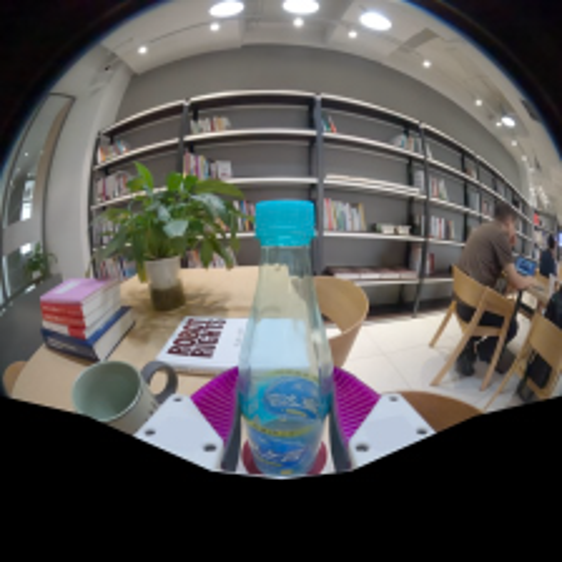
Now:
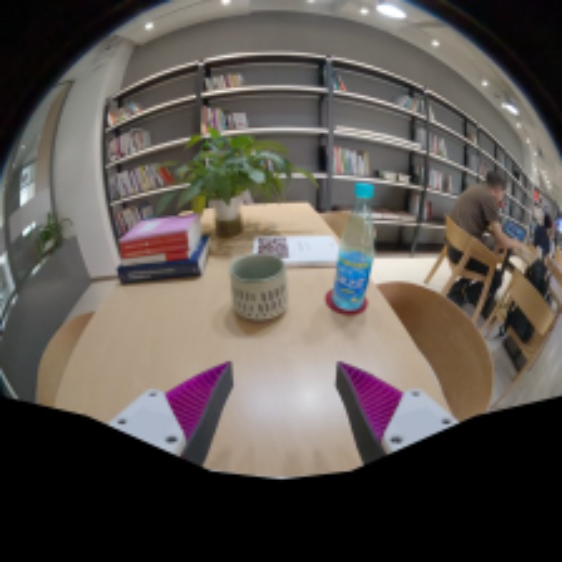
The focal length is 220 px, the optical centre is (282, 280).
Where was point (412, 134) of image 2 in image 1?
[410, 178]
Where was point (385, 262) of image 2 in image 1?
[384, 327]
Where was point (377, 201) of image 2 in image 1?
[375, 260]
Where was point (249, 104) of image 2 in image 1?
[235, 151]
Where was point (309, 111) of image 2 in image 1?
[299, 159]
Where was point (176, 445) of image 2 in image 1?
out of view
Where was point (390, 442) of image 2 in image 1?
on the gripper
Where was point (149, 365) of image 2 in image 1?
out of view
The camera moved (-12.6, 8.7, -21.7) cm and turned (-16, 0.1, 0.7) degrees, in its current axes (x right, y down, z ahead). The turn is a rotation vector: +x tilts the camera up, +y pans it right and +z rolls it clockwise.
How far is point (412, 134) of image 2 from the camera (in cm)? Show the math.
Same point in image 1: (410, 178)
Lens distortion: too large to triangulate
Estimated depth ≈ 163.2 cm
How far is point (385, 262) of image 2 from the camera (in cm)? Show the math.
Same point in image 1: (384, 327)
Lens distortion: too large to triangulate
Estimated depth ≈ 209.2 cm
